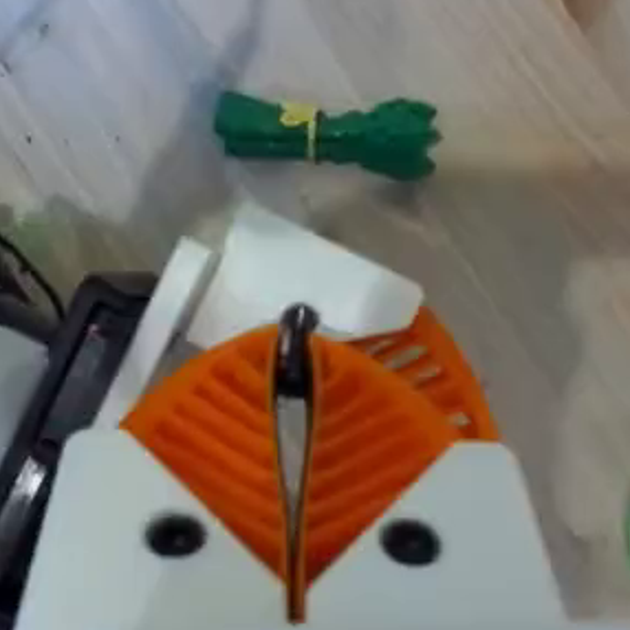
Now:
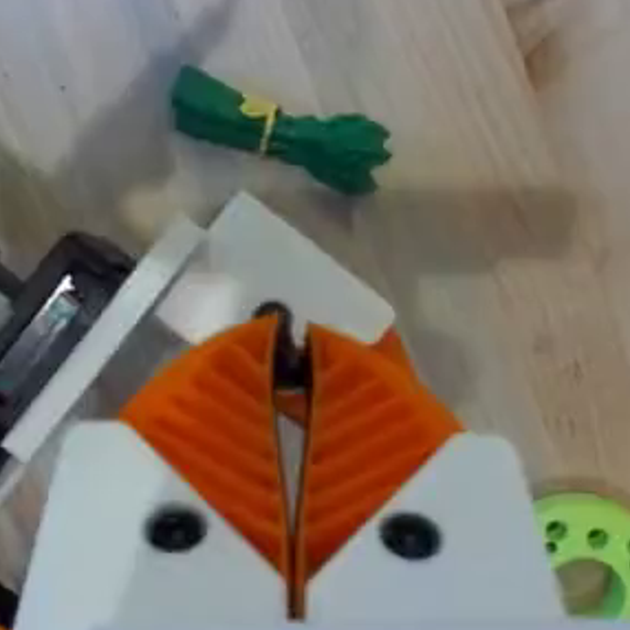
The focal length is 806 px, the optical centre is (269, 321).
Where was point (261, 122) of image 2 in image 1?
[303, 129]
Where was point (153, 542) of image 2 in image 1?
moved
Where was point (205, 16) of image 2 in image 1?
[235, 37]
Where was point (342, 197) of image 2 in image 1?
[401, 183]
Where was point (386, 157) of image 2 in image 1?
[436, 135]
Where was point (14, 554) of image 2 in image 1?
hidden
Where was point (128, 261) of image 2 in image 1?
[150, 292]
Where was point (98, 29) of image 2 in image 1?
[138, 77]
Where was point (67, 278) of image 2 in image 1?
[94, 319]
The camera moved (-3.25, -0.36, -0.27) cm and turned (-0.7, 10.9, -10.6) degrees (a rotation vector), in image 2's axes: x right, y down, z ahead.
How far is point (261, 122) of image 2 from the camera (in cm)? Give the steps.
Match in image 1: (303, 129)
Lens distortion: small
Without the rotation = (303, 129) rotated by (0.7, -10.9, 10.6) degrees = (186, 113)
Disparity in x = 186 - 261 = -75 px
Pixels from centre = 186 - 269 = -83 px
Depth = (focal length * move right - pixels from centre * move ahead) / disparity = (806 * (-3.25) - (-83) * (-0.27)) / (-75) = (-2619.5 - 22.41) / (-75) = -2641.91 / (-75) = 35.2 cm
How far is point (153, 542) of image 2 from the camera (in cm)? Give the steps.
Match in image 1: it moved, so can't triangulate
Depth by eye ≈ 11.5 cm
